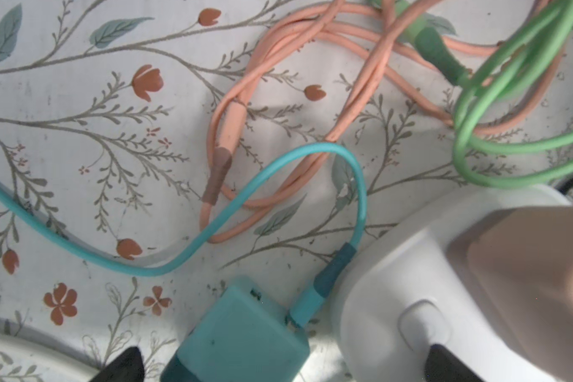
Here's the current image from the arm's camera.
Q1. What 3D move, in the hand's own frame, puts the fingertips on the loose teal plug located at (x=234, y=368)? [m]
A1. Left: 0.017 m, down: 0.010 m and forward: 0.006 m

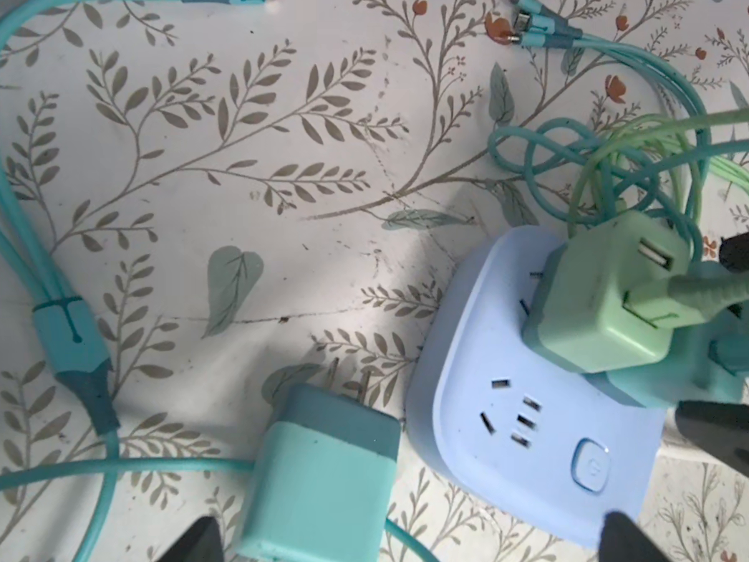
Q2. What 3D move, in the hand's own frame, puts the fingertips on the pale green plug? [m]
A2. Right: 0.056 m, up: 0.017 m and forward: 0.060 m

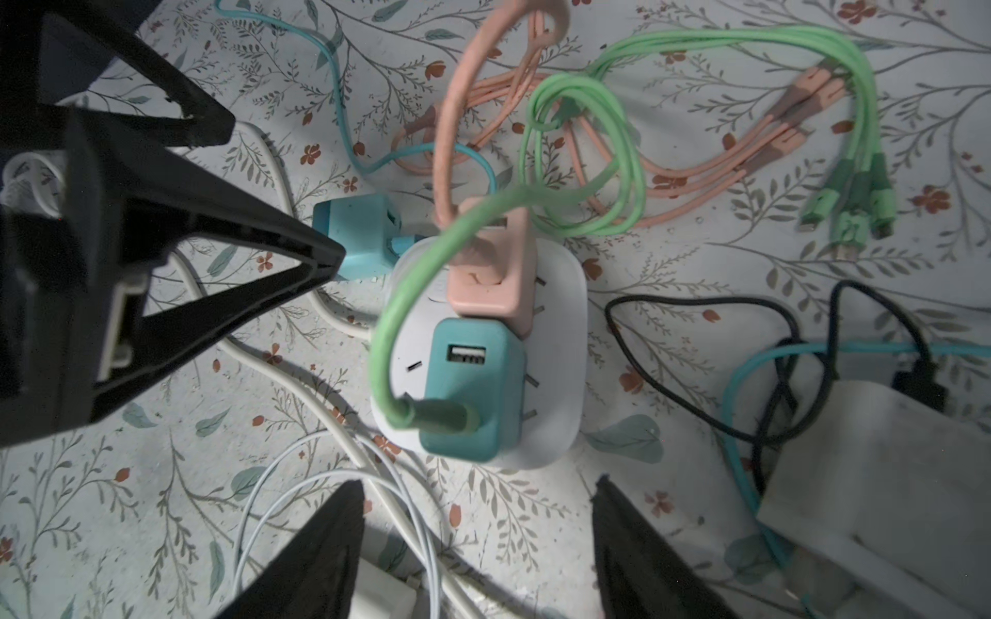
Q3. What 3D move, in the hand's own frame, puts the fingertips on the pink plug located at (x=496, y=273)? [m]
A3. Right: 0.007 m, up: 0.047 m and forward: 0.037 m

